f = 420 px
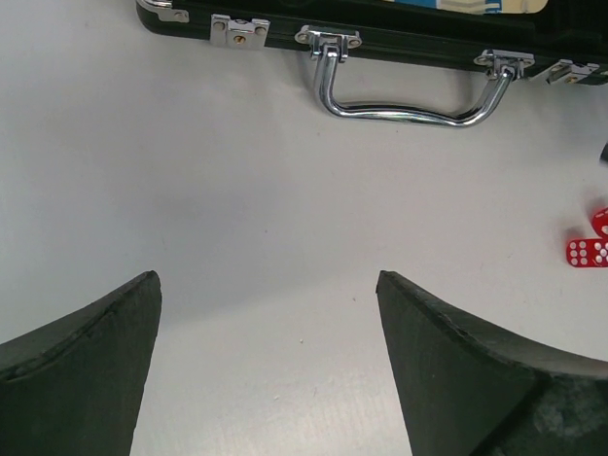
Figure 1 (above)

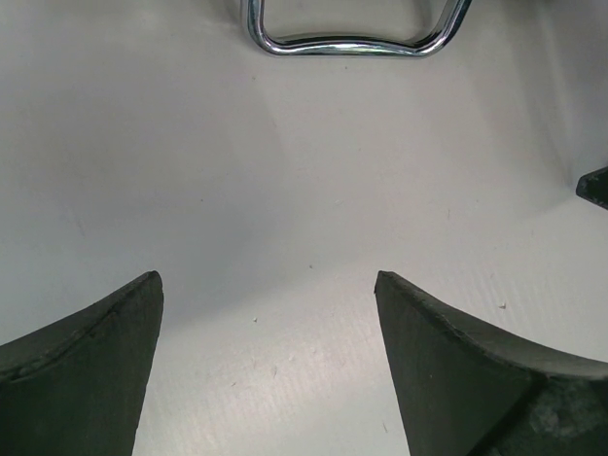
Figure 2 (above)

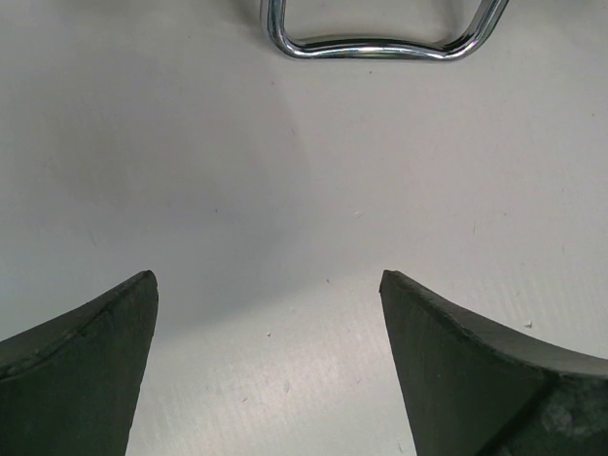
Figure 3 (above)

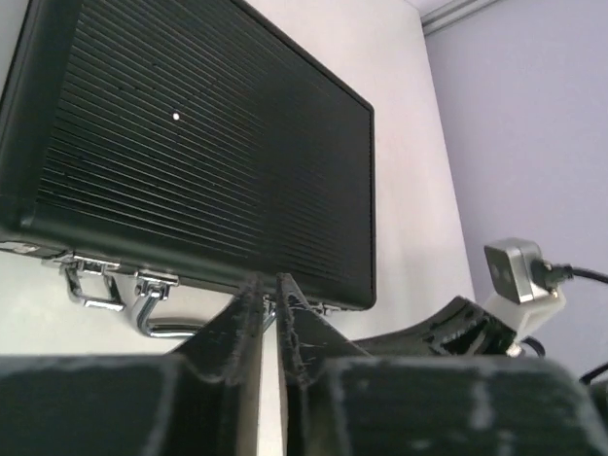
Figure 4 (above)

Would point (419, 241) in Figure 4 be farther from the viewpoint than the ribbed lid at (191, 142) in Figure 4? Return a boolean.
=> True
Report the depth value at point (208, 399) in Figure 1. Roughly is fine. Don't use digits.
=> Twenty-one centimetres.
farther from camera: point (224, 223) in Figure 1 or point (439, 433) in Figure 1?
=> Point (224, 223) in Figure 1.
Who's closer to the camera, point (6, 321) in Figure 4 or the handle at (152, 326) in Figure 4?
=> Point (6, 321) in Figure 4.
